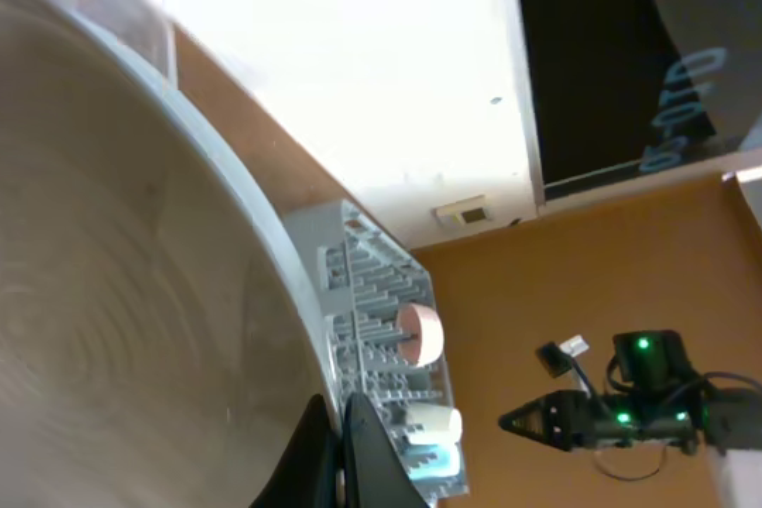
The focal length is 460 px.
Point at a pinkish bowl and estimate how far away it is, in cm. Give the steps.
Position in the image: (421, 332)
Opposite edges: (420, 305), (420, 366)
Apparent size = 366 − 305 = 61 px
Real size ≈ 10.4 cm
Depth = focal length × real size / apparent size = 460 × 10.4 / 61 = 78.4 cm
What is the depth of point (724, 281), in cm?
100.3
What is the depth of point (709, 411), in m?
0.490
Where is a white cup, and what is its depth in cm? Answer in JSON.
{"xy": [436, 421], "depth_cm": 79.5}
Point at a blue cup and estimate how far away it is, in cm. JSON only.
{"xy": [439, 456], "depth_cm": 81.5}
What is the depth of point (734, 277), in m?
0.996
